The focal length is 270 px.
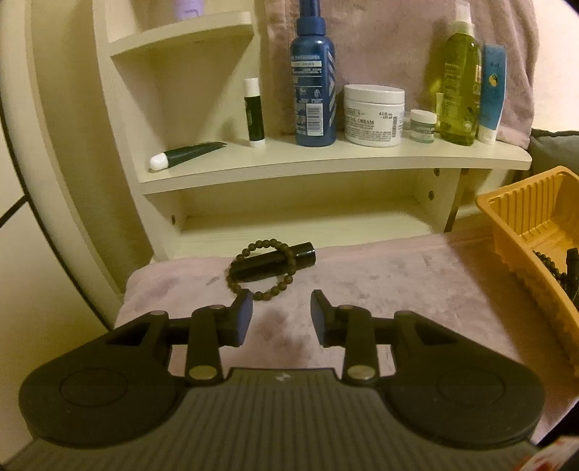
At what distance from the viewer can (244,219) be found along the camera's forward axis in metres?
0.33

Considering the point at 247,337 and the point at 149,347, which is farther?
the point at 247,337

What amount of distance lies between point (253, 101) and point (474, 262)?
10.80 inches

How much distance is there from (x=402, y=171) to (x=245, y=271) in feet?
0.80

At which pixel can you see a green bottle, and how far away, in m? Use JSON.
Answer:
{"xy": [460, 90], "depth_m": 0.218}

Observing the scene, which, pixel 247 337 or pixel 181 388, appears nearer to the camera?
pixel 181 388

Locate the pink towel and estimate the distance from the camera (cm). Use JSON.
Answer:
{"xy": [398, 290], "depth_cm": 21.7}

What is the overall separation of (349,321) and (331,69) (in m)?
0.21

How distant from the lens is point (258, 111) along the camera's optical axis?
0.23 metres

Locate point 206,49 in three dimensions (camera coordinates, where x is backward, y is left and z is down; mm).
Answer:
(-227, 80, -188)

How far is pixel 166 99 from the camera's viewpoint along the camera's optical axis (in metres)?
0.25

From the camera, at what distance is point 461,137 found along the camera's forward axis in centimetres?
24.7

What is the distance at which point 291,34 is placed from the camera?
0.699 feet

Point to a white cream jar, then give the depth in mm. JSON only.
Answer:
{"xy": [373, 114], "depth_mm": 221}

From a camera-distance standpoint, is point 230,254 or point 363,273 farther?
point 230,254

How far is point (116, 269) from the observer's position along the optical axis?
15.29 inches

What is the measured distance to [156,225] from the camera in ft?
0.82

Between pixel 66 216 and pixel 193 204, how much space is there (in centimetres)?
18.4

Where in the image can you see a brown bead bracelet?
(261,271)

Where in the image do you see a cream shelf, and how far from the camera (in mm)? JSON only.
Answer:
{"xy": [326, 163], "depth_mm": 222}

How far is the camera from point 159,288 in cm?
23.2

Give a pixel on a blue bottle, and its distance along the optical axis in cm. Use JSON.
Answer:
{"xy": [313, 90], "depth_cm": 21.3}

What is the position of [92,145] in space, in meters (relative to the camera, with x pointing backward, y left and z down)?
(-0.272, 0.246, -0.109)
